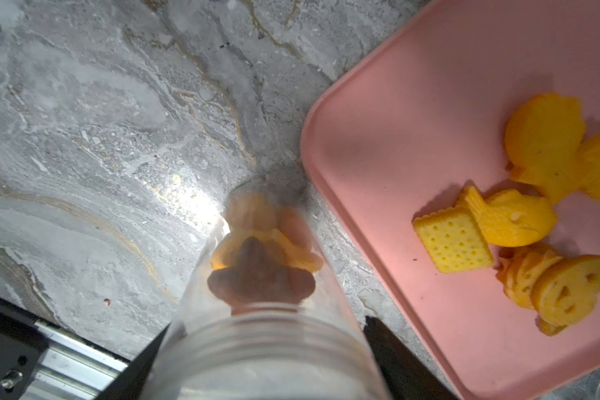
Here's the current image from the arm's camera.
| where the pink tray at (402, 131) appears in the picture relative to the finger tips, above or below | above |
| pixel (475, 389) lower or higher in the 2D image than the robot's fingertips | lower |
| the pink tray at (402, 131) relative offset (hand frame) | 78 mm right, 60 mm up, 87 mm forward |
